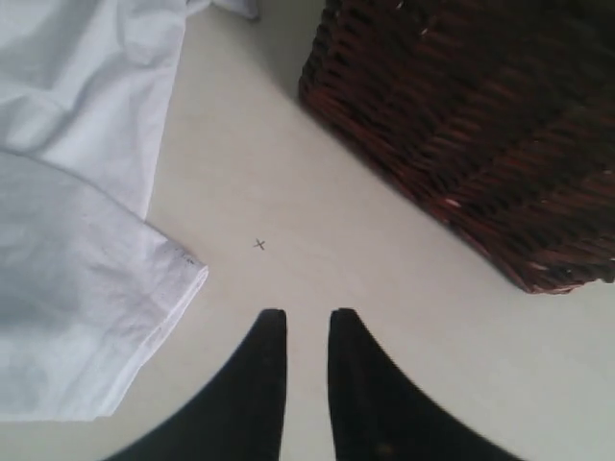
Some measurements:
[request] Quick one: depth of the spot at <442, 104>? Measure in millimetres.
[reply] 288mm.
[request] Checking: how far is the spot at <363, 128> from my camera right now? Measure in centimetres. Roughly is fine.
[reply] 37cm.
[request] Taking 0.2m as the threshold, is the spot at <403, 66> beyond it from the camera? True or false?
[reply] True.
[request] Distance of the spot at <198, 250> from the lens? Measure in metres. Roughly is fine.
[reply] 0.36m.
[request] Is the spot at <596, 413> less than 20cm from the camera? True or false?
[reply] False.
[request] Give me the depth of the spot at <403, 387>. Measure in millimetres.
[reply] 82mm.
